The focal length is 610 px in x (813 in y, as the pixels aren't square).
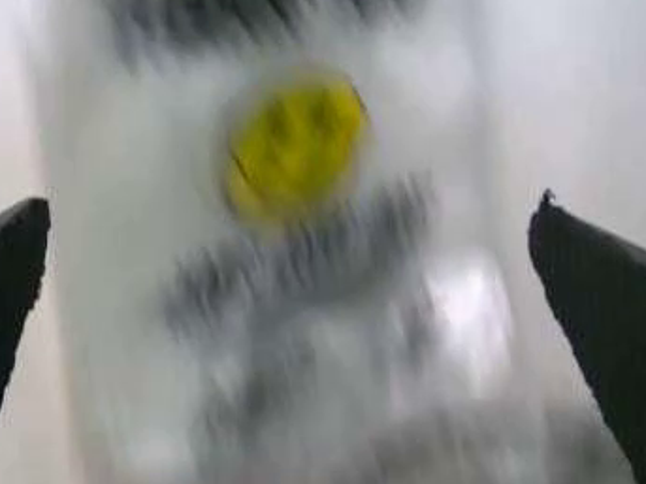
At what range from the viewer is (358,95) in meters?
0.457

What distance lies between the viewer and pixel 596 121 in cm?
63.6

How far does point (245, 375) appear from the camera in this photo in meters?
0.420

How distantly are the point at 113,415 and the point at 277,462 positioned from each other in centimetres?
12.2

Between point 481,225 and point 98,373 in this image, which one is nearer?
point 98,373

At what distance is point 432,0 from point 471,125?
82 mm

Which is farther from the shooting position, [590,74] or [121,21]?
[590,74]

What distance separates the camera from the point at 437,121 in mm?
491

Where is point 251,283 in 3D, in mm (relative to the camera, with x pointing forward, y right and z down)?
(425, -51, 21)

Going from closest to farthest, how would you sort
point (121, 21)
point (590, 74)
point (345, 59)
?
point (121, 21) < point (345, 59) < point (590, 74)

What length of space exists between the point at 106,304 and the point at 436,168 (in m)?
0.268

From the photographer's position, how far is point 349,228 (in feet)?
1.538

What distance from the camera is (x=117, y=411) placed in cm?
36.7

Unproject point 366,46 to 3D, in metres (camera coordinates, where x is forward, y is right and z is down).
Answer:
(0.453, 0.030, -0.108)

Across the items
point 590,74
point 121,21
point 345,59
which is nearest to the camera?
point 121,21

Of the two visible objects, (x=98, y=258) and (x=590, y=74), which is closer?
(x=98, y=258)

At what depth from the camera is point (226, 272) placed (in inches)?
16.24

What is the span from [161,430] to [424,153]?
25.4 centimetres

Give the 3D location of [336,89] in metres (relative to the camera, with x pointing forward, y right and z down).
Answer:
(0.445, 0.008, -0.083)

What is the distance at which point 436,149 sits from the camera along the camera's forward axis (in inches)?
19.46

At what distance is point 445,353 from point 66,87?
32.6 centimetres

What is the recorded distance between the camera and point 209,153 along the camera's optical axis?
396 millimetres

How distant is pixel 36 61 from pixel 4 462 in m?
0.216
